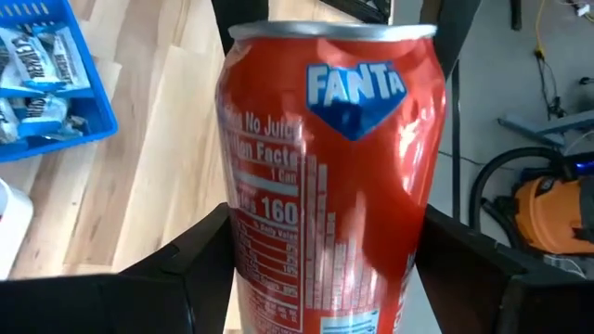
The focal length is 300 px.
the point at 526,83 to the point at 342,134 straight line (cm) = 309.0
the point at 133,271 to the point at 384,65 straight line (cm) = 6.8
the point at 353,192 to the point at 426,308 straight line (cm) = 184.4
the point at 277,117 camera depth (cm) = 6.4
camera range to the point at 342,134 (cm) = 6.3
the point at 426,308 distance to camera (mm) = 1615
